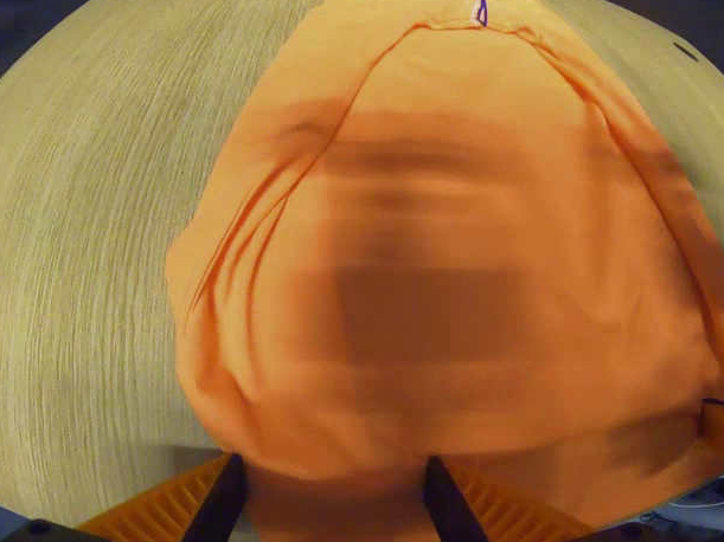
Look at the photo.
Question: From where this photo was taken, how far away is the wooden table near (52, 233)?
(A) 0.16m (B) 0.08m
Answer: (A)

Question: From where this photo was taken, how far away is the orange shirt near (431, 269)?
(A) 0.08m (B) 0.02m (C) 0.04m (D) 0.16m
Answer: (D)

Question: From where this photo was taken, how far away is the point at (298, 135)?
(A) 0.31m (B) 0.89m (C) 0.18m (D) 0.52m
Answer: (C)

Question: From where this photo was taken, how far away is the point at (197, 71)?
(A) 0.43m (B) 0.21m
Answer: (B)

Question: From where this photo was taken, how far away is the point at (225, 462)?
(A) 0.06m (B) 0.12m (C) 0.03m (D) 0.25m
Answer: (B)

Question: From where this photo was taken, how far away is the point at (379, 149)?
(A) 0.18m (B) 0.70m (C) 0.36m
Answer: (A)

